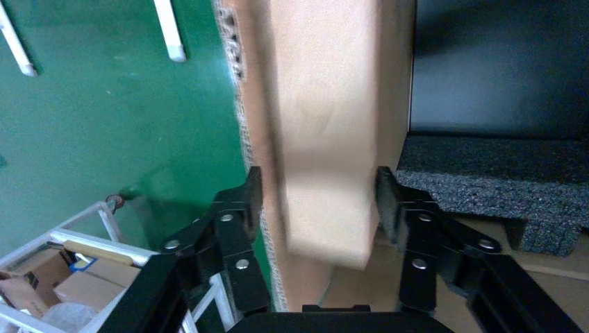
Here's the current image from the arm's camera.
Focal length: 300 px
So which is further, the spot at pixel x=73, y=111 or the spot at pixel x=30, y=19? The spot at pixel x=73, y=111
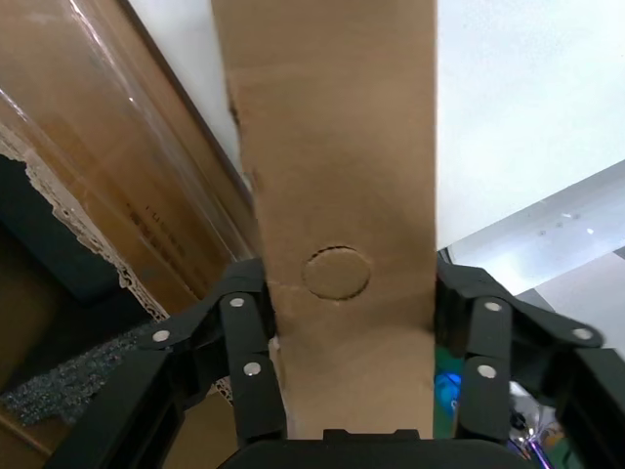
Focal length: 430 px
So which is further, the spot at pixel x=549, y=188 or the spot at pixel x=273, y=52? The spot at pixel x=549, y=188
